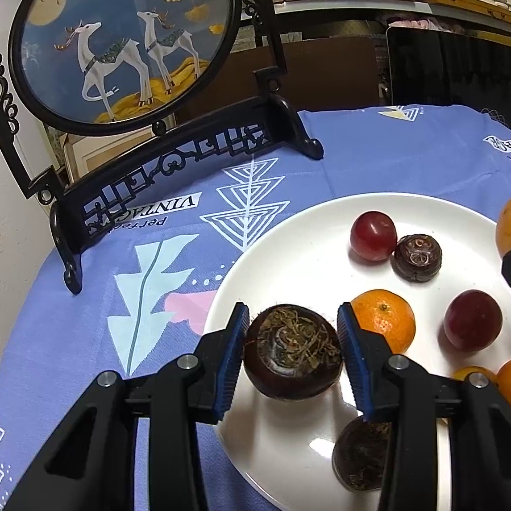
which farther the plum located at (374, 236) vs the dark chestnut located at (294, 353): The plum
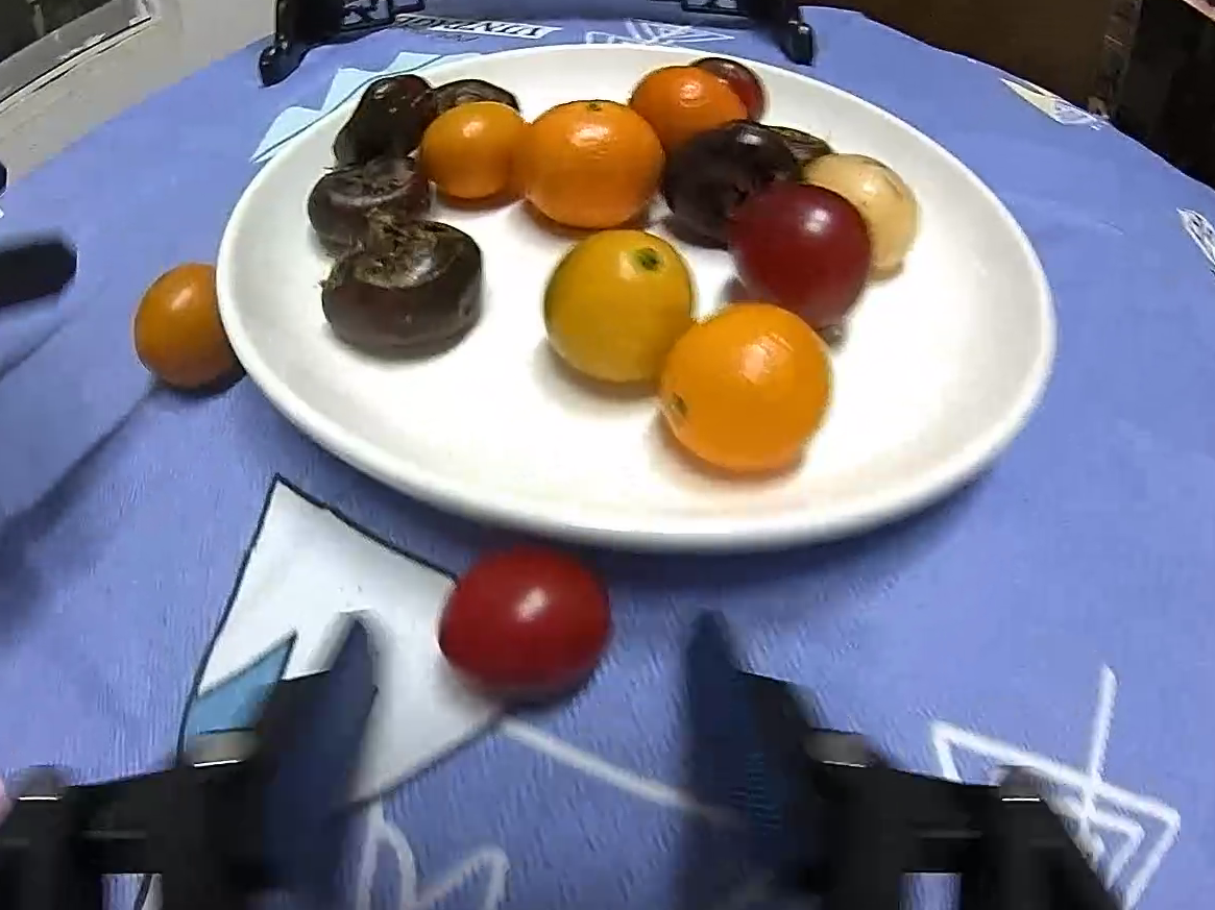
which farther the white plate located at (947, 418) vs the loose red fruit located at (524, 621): The white plate
